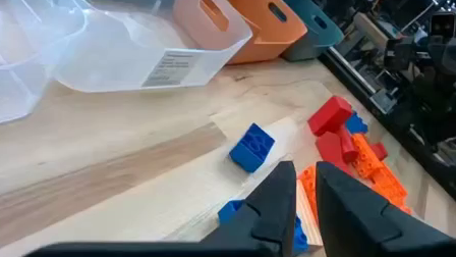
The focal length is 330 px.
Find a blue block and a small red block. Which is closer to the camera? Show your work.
Blue block: at (250, 151), depth: about 32.6 cm
Small red block: at (334, 112), depth: about 47.8 cm
Depths: 32.6 < 47.8
Closer: blue block
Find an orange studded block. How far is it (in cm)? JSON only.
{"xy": [306, 176], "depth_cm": 35.9}
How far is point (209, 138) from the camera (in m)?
0.338
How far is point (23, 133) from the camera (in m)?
0.224
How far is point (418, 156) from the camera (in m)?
0.736
